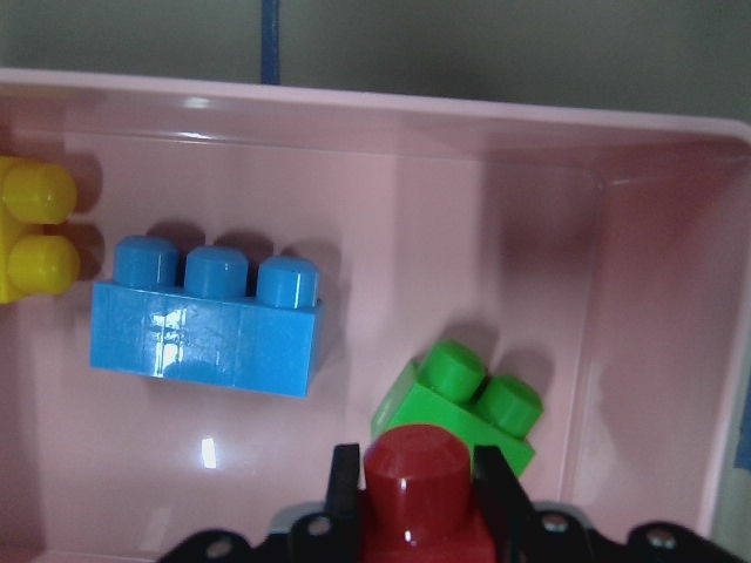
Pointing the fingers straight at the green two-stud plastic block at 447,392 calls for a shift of 0.018 meters to the right and 0.003 meters up.
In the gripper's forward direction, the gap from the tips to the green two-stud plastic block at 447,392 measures 0.076 meters.
